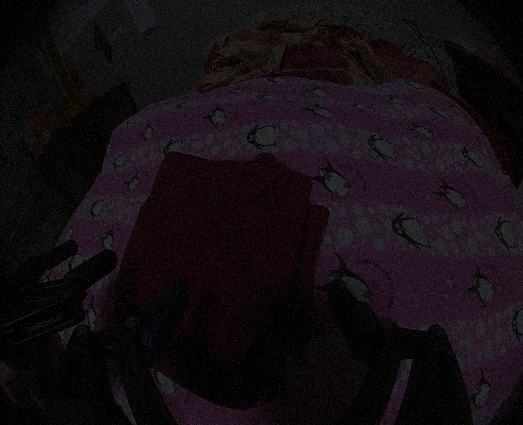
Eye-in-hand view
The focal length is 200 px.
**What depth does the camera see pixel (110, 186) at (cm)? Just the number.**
37.5

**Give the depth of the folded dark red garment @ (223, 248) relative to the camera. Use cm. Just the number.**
16.6

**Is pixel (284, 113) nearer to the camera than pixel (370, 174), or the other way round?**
pixel (370, 174)

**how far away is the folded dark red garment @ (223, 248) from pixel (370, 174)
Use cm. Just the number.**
21.0

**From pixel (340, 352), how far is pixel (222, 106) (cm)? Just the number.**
42.3

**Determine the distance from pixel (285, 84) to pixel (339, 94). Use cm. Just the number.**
13.8

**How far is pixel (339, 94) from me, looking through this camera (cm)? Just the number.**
35.4

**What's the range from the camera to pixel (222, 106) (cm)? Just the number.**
34.1

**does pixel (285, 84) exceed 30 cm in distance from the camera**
Yes

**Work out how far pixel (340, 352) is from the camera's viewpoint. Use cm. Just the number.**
13.5

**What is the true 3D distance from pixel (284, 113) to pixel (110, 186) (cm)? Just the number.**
41.3

